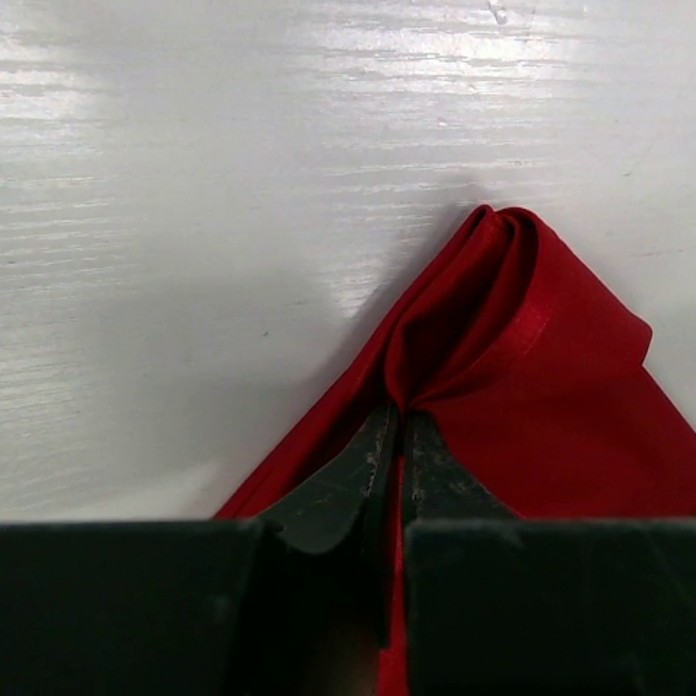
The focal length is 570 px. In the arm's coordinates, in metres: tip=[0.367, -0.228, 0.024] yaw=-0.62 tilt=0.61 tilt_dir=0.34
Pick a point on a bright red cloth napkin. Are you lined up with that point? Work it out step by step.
Bright red cloth napkin: pixel (506, 341)
Going straight down, the gripper lands at: (388, 397)
Offset right in the image ≈ 0.027 m
Offset up in the image ≈ 0.018 m
Image right, in the arm's axes = (cos(yaw), sin(yaw)) = (cos(-0.62), sin(-0.62)) = (0.814, -0.581)
Image up, in the arm's axes = (-sin(yaw), cos(yaw)) = (0.581, 0.814)
Move = offset right · image right + offset up · image up = 0.027 · (0.814, -0.581) + 0.018 · (0.581, 0.814) = (0.032, -0.001) m
Goal = tip + move = (0.367, -0.228) + (0.032, -0.001) = (0.399, -0.229) m
Length of the move = √(0.032² + (-0.001)²) = 0.032 m
Lined up (within 0.02 m)? 0.032 ≥ 0.02, so no
